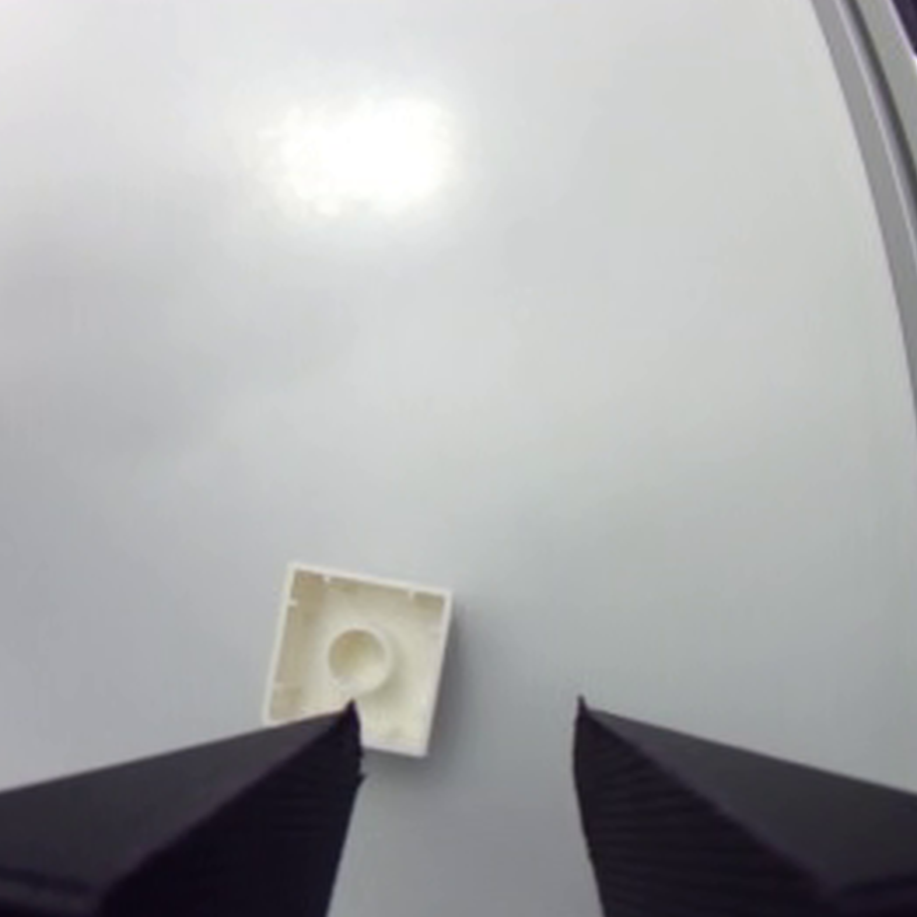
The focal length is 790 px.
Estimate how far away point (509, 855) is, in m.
0.16
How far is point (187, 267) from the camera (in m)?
0.18
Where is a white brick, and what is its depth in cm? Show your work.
Location: (358, 659)
Edges: (276, 647), (441, 677)
Size in pixels = √((441 − 276)² + (677 − 647)²) = 168 px
True size ≈ 3.5 cm
Depth = focal length × true size / size in pixels = 790 × 3.5 / 168 = 16.5 cm
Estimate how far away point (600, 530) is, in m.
0.17
